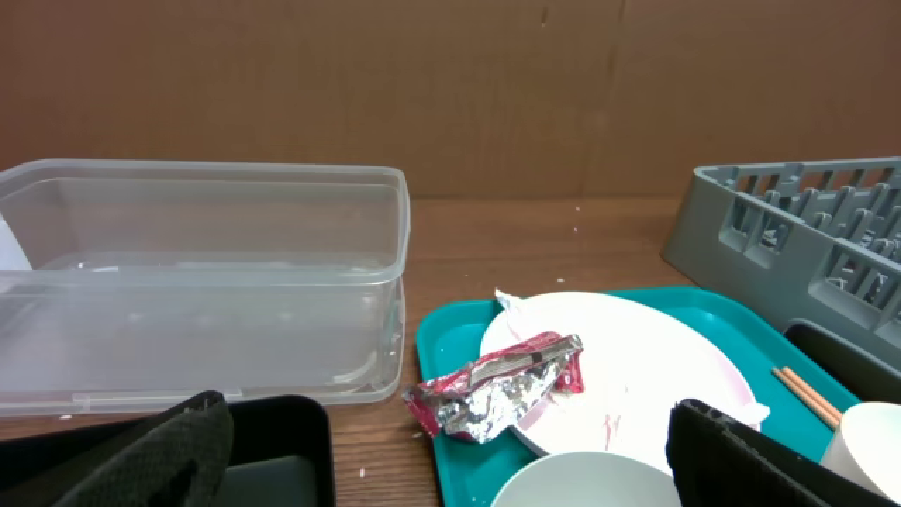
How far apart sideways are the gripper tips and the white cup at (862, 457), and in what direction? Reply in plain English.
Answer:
It's 0.174 metres right.
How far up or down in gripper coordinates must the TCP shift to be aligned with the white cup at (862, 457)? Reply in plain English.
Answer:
Go 0.089 metres down.
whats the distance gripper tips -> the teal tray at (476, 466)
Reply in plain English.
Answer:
Something like 0.200 metres.
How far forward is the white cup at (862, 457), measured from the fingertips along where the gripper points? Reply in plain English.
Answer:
Around 0.065 metres to go.
